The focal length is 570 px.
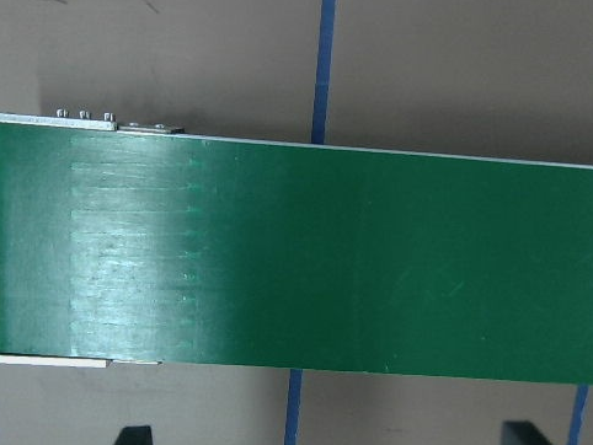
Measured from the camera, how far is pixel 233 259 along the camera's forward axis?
369 millimetres

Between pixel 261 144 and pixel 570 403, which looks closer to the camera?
pixel 261 144

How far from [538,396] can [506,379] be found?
0.348 feet

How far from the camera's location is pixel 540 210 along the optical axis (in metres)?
0.383

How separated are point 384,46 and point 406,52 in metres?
0.017

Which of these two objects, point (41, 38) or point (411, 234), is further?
point (41, 38)

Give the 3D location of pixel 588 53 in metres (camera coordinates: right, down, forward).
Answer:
(0.219, -0.127, 0.434)

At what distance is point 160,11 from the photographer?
0.405m

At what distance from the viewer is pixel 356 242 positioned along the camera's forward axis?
375 millimetres

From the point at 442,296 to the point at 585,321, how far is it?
10.4 cm

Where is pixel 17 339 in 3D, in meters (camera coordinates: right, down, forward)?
(-0.180, 0.076, 0.362)

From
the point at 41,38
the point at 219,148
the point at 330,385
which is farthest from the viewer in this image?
the point at 330,385

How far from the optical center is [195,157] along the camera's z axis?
1.174ft

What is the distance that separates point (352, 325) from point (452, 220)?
0.096 meters

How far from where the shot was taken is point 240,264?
37.0 centimetres

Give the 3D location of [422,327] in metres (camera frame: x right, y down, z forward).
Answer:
(0.085, 0.071, 0.386)

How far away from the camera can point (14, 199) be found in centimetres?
35.1

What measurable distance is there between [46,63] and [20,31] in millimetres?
28

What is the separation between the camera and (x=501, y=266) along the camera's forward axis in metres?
0.386

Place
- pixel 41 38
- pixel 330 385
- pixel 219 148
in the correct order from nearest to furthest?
pixel 219 148 < pixel 41 38 < pixel 330 385

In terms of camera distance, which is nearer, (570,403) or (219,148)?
(219,148)

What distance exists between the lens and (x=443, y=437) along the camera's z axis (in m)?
0.478

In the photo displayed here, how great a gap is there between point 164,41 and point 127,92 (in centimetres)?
4.6
